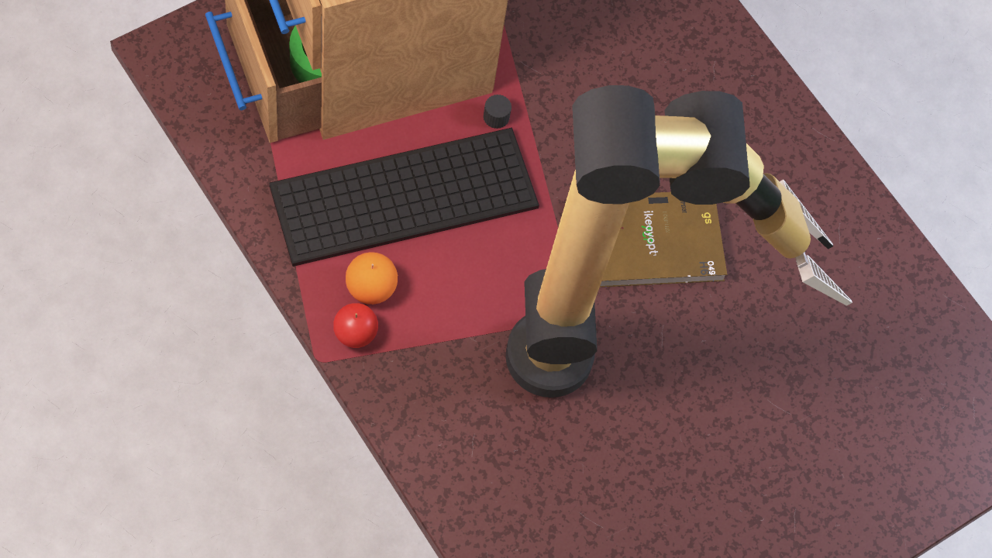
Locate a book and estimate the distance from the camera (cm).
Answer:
(666, 244), 276.5 cm

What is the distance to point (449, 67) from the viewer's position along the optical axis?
275.6 centimetres

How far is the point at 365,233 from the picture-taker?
2.74 meters

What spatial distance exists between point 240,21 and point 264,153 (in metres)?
0.20

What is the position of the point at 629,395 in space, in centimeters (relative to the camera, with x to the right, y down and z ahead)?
(18.2, 15.9, 268.6)

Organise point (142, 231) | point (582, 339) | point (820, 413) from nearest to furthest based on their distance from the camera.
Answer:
point (582, 339), point (820, 413), point (142, 231)

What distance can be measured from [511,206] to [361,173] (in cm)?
21.5

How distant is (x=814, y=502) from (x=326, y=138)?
2.797 feet

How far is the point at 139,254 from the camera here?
11.958 ft

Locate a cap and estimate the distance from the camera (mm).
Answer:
(497, 111), 2820 mm

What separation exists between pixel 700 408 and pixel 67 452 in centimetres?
130.3

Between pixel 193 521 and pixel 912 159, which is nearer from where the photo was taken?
pixel 193 521

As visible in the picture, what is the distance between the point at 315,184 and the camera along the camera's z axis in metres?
2.76

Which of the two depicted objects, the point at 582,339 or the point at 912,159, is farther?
the point at 912,159

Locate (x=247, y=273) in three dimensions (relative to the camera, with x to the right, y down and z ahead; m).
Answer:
(-0.459, -0.011, 3.647)

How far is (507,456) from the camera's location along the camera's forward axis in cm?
263.4

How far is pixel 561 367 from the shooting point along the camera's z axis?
104.14 inches

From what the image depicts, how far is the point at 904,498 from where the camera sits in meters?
2.66

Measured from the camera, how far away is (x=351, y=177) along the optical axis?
2772 millimetres
